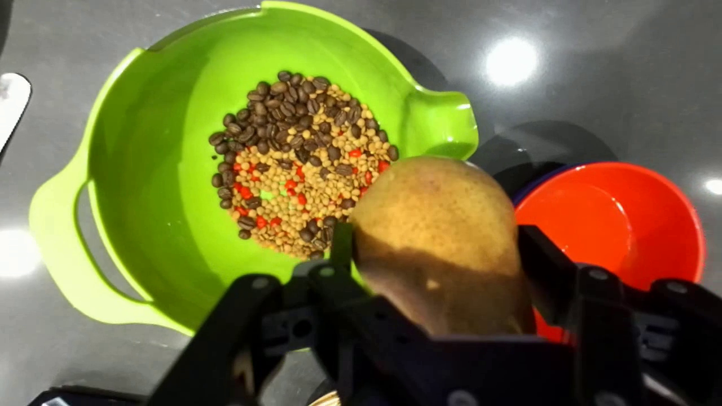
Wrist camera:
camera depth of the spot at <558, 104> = 305 mm
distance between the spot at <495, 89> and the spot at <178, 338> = 308 mm
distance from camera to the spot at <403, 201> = 147 mm
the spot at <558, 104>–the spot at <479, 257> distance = 219 mm
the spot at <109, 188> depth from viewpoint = 229 mm
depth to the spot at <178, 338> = 326 mm
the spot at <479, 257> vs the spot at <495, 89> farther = the spot at <495, 89>
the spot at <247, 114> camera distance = 278 mm
